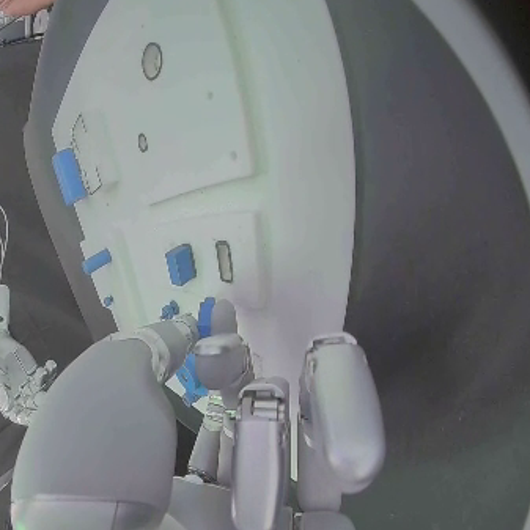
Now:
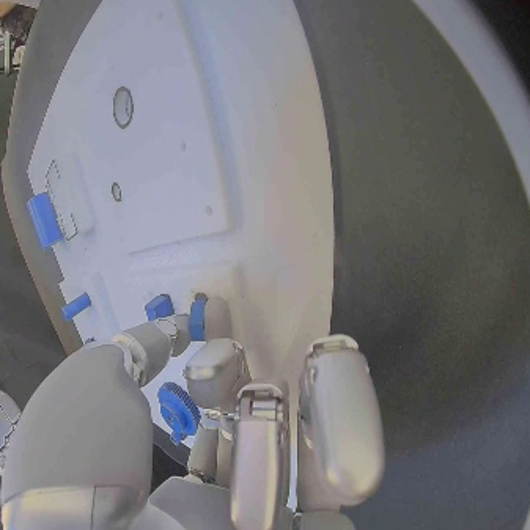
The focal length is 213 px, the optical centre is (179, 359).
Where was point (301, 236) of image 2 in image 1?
[323, 185]
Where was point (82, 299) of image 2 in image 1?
[102, 255]
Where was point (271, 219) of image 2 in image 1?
[294, 167]
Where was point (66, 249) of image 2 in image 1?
[89, 205]
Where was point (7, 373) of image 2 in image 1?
[24, 336]
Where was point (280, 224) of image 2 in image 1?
[303, 172]
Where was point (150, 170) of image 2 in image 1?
[176, 119]
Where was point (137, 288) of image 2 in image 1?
[158, 240]
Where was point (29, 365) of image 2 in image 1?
[46, 327]
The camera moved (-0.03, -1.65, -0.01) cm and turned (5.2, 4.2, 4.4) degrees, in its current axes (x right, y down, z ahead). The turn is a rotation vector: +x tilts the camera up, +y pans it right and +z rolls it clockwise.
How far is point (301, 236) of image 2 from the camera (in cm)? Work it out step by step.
Same point in image 1: (323, 185)
Lens distortion: too large to triangulate
Depth: about 8.3 cm
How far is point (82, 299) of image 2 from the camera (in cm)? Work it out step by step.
Same point in image 1: (102, 255)
Lens distortion: too large to triangulate
Depth: about 25.1 cm
